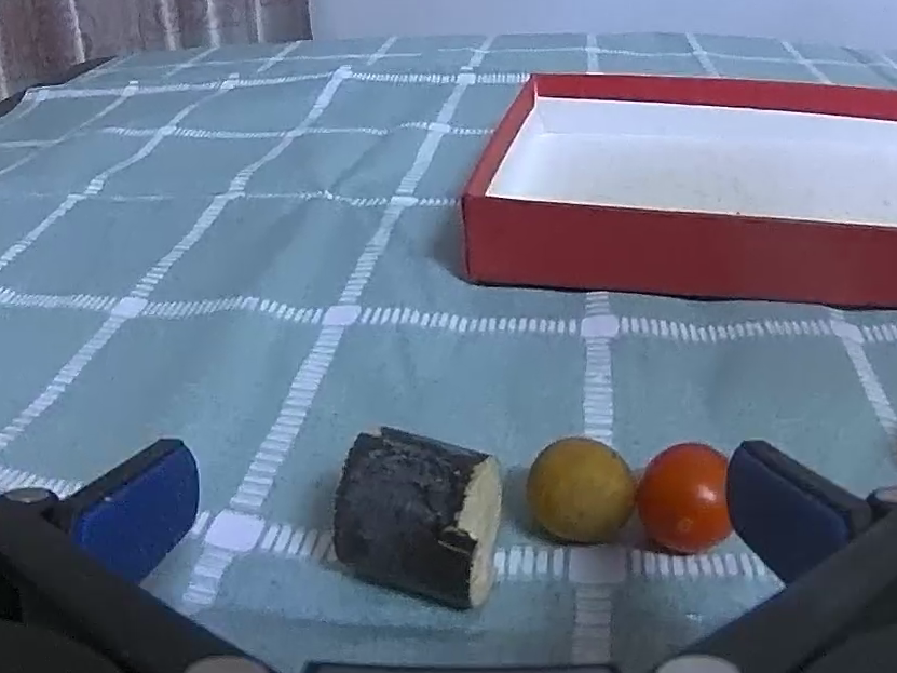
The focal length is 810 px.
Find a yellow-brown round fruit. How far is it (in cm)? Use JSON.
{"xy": [579, 482], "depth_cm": 17.6}
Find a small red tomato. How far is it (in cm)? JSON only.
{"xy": [680, 496], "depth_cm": 16.9}
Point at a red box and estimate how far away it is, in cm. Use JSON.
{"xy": [656, 185], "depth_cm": 36.9}
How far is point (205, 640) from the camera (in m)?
0.066
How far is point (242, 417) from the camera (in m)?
0.228
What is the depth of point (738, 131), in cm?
41.7
